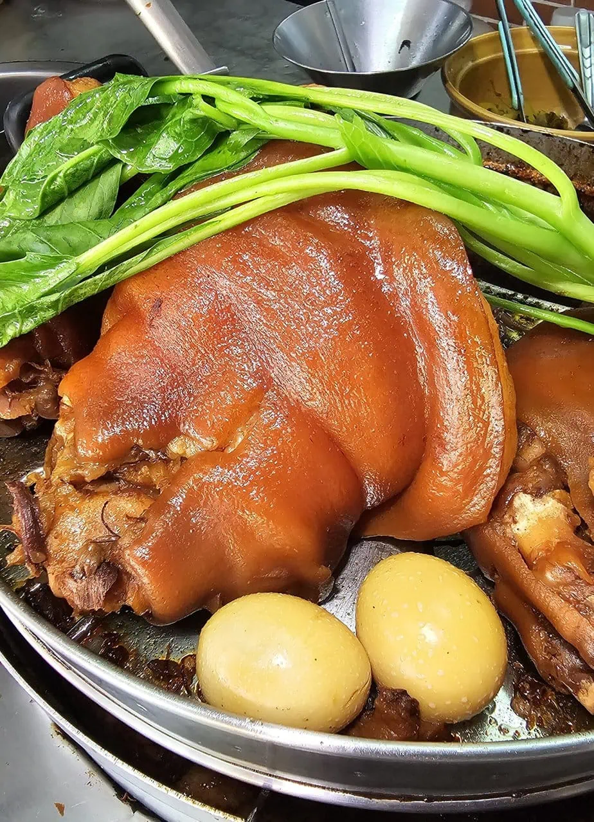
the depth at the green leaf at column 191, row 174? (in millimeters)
Roughly 345 millimeters.
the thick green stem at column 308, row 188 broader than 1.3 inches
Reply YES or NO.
NO.
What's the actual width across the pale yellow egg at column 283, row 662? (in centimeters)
That'd be about 4.2 centimeters.
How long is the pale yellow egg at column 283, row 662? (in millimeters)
Roughly 59 millimeters at its longest.
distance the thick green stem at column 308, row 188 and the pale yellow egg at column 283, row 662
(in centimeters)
16.8 centimeters
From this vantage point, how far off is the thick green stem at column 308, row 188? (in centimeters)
About 32.2 centimeters.
